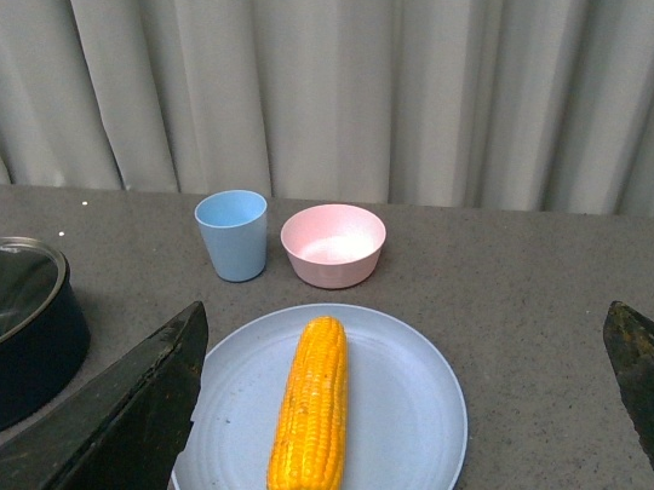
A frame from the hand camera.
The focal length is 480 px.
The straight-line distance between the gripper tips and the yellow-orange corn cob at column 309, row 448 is 26.3 cm.
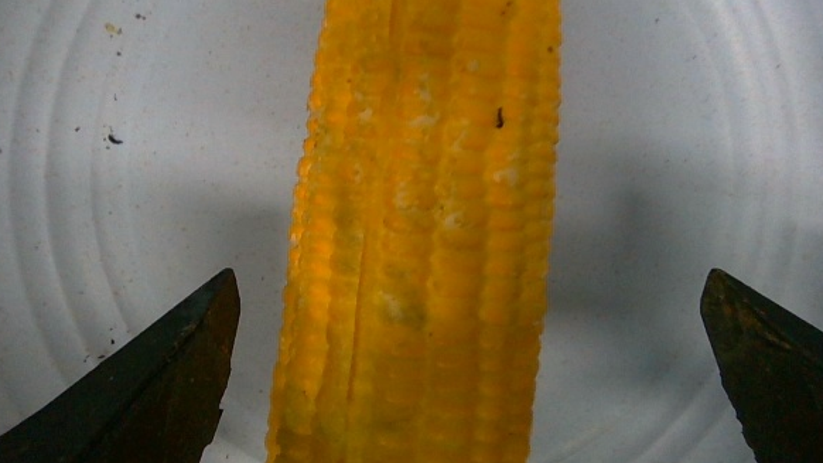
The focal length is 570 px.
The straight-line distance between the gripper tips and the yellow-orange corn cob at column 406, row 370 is 1.8 cm.
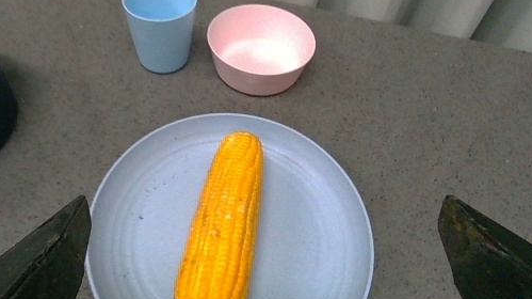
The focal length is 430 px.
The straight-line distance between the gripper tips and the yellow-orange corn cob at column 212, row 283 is 20.5 cm.
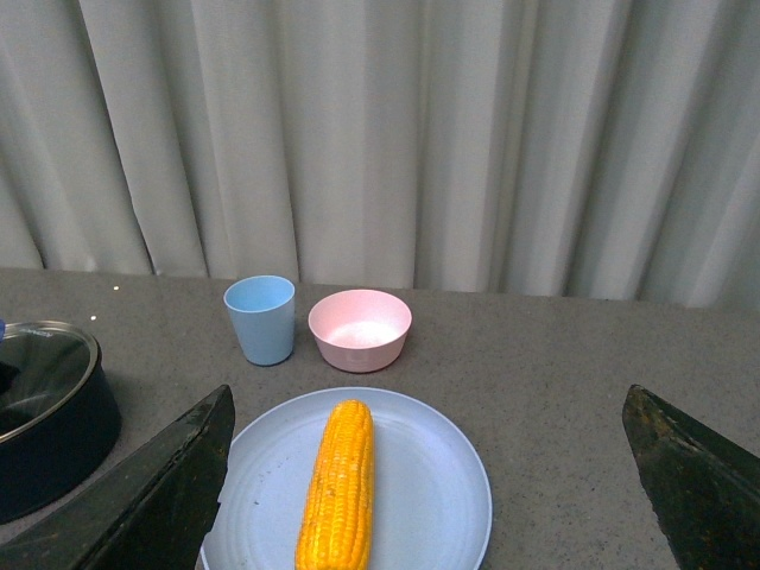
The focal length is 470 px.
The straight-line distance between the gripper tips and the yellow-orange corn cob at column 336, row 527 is 26.2 cm.
